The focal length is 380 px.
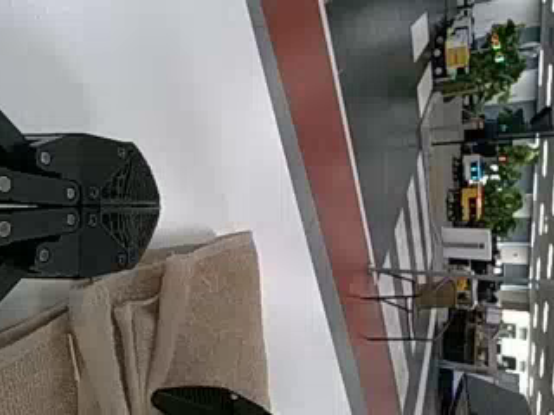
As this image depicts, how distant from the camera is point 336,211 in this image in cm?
293.5

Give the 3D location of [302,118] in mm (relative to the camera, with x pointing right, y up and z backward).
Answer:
(163, 575, -2411)

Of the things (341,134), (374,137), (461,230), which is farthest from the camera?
(461,230)

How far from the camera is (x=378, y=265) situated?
400.9cm

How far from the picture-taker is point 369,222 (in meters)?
3.73

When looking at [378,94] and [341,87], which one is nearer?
[341,87]

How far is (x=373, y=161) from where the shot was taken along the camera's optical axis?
12.780ft

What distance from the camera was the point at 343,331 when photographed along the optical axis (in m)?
3.05

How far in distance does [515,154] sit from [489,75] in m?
4.85

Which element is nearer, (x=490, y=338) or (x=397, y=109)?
(x=397, y=109)

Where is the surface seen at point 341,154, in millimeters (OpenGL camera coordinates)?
(532, 433, -3057)

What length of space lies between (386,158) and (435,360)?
541.4 centimetres

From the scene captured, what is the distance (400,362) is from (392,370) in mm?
454

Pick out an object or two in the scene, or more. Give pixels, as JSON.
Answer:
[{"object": "towel", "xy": [215, 319]}]

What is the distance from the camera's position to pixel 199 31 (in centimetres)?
34.4

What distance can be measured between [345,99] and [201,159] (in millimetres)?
3012

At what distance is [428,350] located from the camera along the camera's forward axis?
6949mm

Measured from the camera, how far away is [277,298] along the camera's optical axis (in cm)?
46.9
